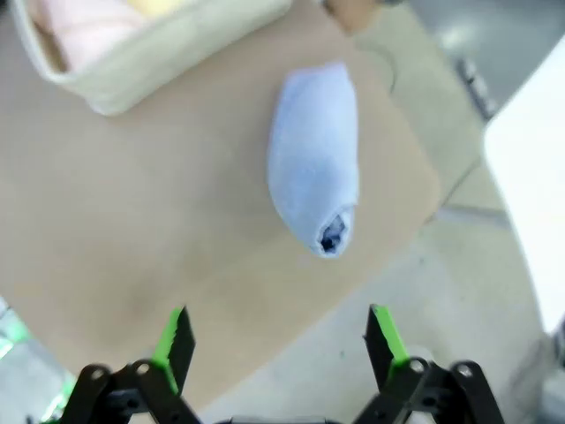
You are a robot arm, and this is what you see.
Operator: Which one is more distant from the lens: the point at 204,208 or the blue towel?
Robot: point at 204,208
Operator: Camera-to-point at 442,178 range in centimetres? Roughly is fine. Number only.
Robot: 148
